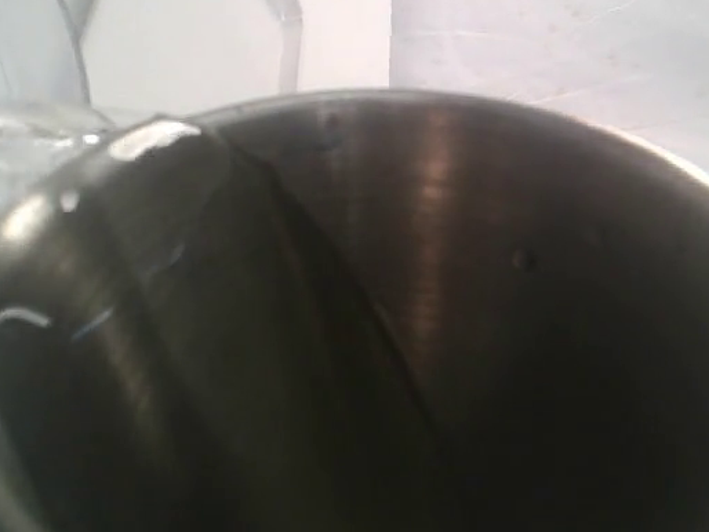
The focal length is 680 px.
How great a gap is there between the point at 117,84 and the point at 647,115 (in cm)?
54.3

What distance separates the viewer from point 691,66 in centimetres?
68.1

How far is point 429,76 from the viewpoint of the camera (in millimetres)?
866

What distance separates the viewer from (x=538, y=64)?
78.6 cm

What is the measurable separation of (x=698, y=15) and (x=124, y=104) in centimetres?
60.6

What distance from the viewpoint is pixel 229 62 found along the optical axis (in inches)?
18.50

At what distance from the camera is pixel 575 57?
76.0 centimetres

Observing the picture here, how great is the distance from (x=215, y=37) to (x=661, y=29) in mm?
498

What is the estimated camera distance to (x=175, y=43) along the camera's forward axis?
414 mm

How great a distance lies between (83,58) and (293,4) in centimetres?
29.1

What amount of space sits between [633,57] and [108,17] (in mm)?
567

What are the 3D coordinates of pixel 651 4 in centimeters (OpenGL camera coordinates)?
(32.1, 28.3, -72.5)

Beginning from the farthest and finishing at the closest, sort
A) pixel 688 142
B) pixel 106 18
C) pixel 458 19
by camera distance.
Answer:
1. pixel 458 19
2. pixel 688 142
3. pixel 106 18

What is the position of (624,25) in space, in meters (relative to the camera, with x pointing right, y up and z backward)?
(0.296, 0.264, -0.737)

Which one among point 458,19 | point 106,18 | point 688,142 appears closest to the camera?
point 106,18

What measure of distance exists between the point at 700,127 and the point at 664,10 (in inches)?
5.88

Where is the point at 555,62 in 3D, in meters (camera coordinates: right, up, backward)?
(0.231, 0.235, -0.774)

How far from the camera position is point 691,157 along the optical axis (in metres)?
0.651

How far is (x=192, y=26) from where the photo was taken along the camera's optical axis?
43.6 cm

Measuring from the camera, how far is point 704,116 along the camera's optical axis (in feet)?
2.161

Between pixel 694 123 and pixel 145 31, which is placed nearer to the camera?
pixel 145 31
